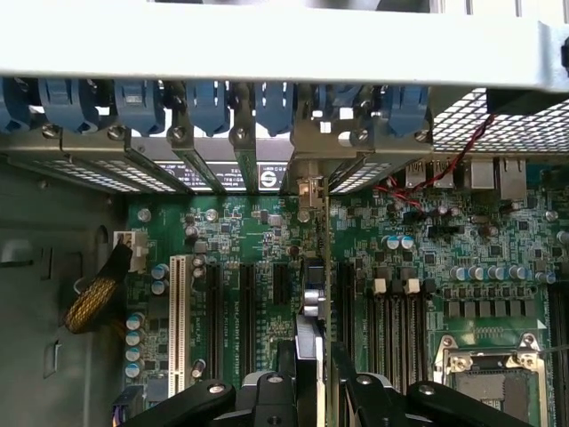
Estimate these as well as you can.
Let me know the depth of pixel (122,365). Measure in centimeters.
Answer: 21.0
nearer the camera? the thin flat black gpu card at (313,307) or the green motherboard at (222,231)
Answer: thin flat black gpu card
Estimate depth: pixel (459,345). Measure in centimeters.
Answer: 22.5
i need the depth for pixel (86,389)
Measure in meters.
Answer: 0.180
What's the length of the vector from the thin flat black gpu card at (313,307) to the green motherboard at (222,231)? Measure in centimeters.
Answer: 10.1
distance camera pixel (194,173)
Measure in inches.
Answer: 6.4
